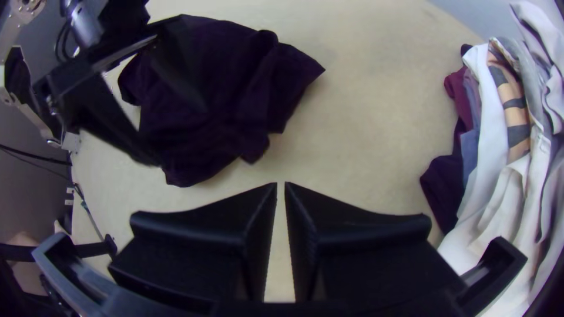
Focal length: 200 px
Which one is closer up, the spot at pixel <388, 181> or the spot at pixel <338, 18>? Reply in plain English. That's the spot at pixel <388, 181>.
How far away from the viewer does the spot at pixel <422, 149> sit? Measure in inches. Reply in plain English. It's roughly 7.9 inches from the lens.
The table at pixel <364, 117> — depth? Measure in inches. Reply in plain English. 8.8 inches, roughly.
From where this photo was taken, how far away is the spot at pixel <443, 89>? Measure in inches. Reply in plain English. The depth is 8.1 inches.
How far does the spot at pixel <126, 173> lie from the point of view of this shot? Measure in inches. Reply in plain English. Roughly 11.0 inches from the viewpoint.
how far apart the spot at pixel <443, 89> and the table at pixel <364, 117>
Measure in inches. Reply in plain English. 5.3 inches or so.
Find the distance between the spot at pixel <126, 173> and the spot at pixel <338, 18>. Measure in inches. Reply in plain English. 17.5 inches or so.
